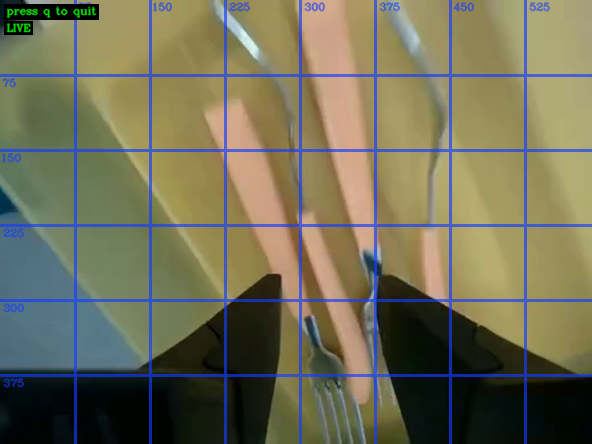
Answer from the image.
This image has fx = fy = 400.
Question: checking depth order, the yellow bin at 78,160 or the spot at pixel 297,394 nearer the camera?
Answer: the yellow bin at 78,160

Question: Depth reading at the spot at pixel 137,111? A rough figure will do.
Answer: 18 cm

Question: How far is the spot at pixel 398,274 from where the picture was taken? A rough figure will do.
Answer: 20 cm

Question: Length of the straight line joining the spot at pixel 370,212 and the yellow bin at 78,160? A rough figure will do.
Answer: 14 cm

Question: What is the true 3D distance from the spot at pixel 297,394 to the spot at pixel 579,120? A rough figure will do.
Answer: 19 cm

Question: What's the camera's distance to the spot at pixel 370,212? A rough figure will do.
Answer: 18 cm

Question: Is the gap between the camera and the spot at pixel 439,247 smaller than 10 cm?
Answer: nope

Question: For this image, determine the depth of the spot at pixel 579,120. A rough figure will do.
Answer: 17 cm

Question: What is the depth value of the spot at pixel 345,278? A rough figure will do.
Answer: 20 cm

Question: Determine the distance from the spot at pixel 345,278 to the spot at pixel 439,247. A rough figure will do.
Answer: 5 cm

